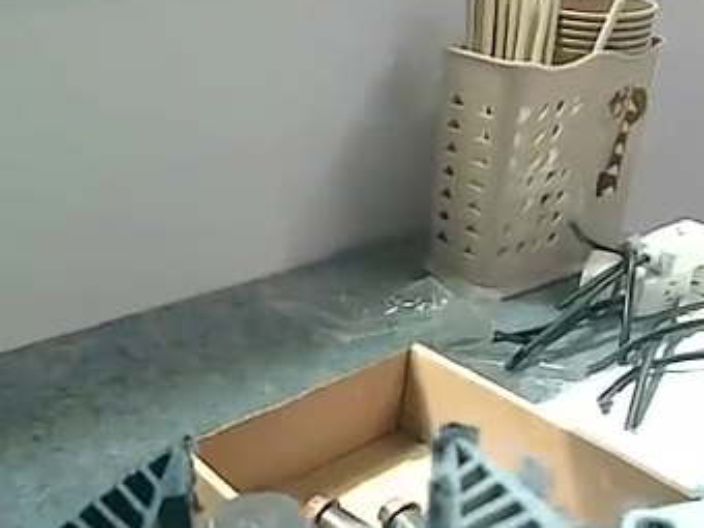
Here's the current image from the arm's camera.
Tell me the distance from the viewpoint to the spot at pixel (398, 133).
Options: 70 cm | 154 cm | 47 cm | 104 cm

70 cm

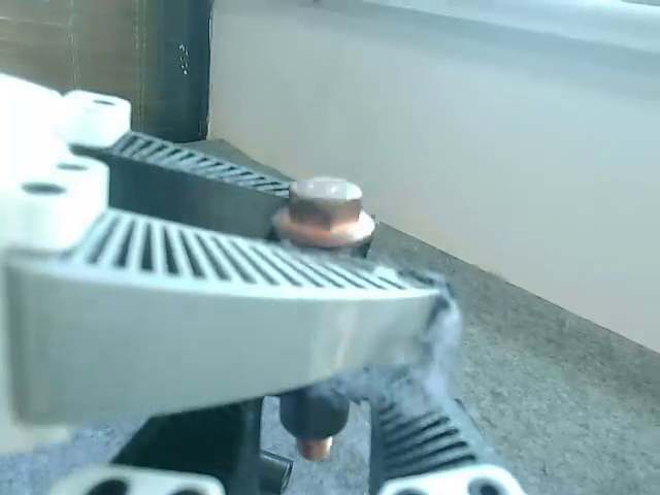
Tell me the distance from the viewpoint to the spot at pixel (291, 221).
Options: 22 cm | 10 cm | 34 cm | 15 cm

10 cm

